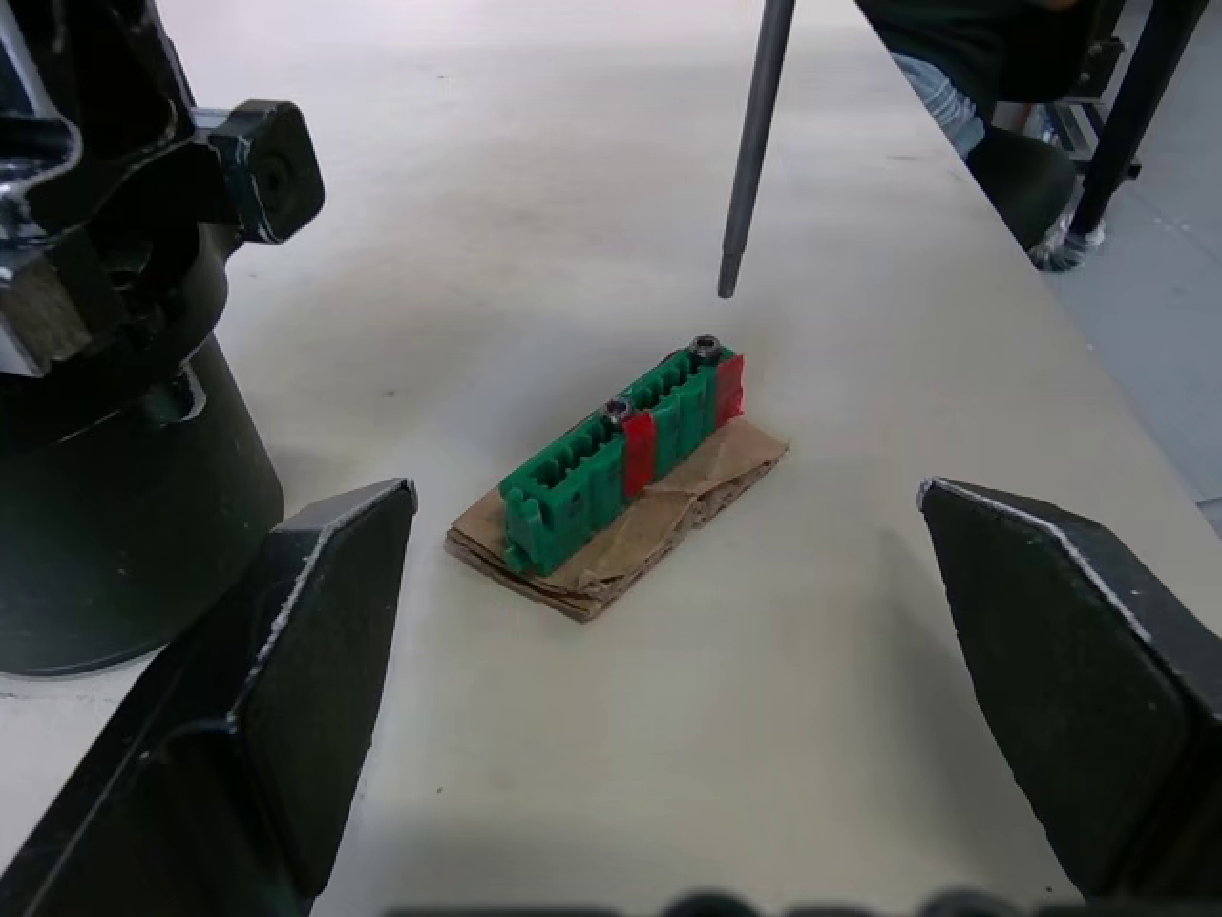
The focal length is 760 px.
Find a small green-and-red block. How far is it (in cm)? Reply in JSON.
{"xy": [566, 495], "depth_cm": 10.3}
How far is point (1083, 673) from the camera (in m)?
0.07
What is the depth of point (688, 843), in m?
0.08
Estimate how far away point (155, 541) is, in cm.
9.4
